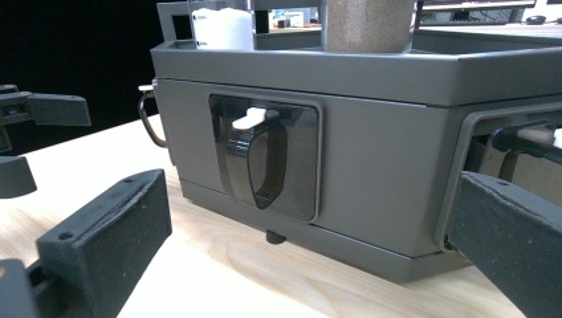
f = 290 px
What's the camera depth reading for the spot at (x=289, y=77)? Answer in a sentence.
The photo places the spot at (x=289, y=77) at a depth of 167 millimetres.
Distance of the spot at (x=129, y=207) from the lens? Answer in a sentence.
Judging by eye, the spot at (x=129, y=207) is 72 millimetres from the camera.
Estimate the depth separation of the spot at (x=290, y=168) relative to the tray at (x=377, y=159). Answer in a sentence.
Subtracting the depth of the tray at (x=377, y=159) from that of the spot at (x=290, y=168) gives 31 millimetres.
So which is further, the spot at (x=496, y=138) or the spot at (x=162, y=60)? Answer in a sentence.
Comparing the spot at (x=162, y=60) and the spot at (x=496, y=138), the more distant object is the spot at (x=162, y=60).
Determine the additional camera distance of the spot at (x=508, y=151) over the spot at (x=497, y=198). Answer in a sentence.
In this image, the spot at (x=508, y=151) is behind the spot at (x=497, y=198) by roughly 52 millimetres.
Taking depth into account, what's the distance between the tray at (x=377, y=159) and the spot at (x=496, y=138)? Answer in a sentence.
Measured in 3D, the distance from the tray at (x=377, y=159) to the spot at (x=496, y=138) is 54 millimetres.
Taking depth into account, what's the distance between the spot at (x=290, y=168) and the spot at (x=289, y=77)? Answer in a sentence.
In the real scene, the spot at (x=290, y=168) and the spot at (x=289, y=77) are separated by 57 millimetres, point to point.
